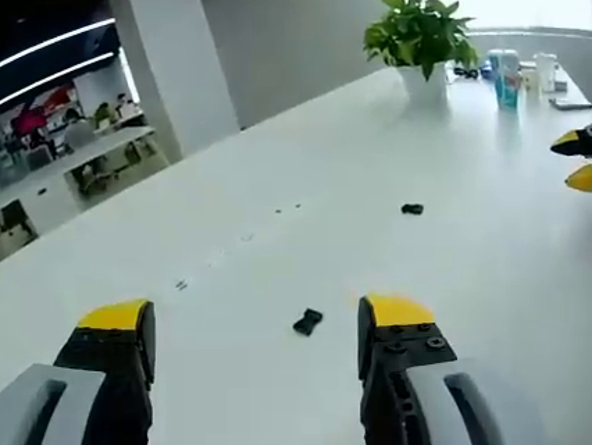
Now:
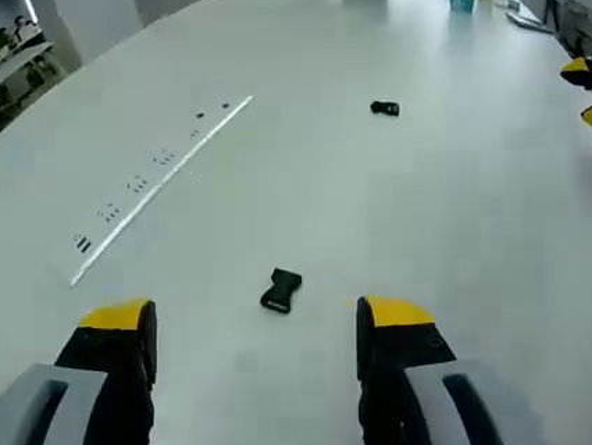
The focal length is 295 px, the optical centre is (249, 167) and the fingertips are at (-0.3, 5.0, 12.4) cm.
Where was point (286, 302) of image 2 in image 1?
[309, 330]
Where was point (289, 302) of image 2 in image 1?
[312, 330]
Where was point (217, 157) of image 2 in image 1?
[273, 243]
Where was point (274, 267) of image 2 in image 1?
[306, 308]
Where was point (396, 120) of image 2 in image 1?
[421, 217]
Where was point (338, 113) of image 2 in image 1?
[379, 210]
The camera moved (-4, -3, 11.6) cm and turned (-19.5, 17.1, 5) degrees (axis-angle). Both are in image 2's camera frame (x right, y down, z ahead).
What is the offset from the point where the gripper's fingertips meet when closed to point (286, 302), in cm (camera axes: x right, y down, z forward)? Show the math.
In image 1: (309, 330)
Lens distortion: too large to triangulate
Depth ≈ 17.7 cm
Right of the camera ≈ 2.4 cm
Down from the camera ≈ 8.8 cm
From the fingertips = (right, down, depth) − fingertips = (2.4, 8.8, 17.7) − (-0.3, 5.0, 12.4) = (2.7, 3.8, 5.3) cm
Between the fingers? no
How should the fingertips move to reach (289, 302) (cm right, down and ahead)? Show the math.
In image 1: (312, 330)
Lens distortion: too large to triangulate
Depth ≈ 17.8 cm
Right of the camera ≈ 2.6 cm
Down from the camera ≈ 8.9 cm
From the fingertips = (right, down, depth) − fingertips = (2.6, 8.9, 17.8) − (-0.3, 5.0, 12.4) = (2.9, 3.9, 5.4) cm
Between the fingers? no
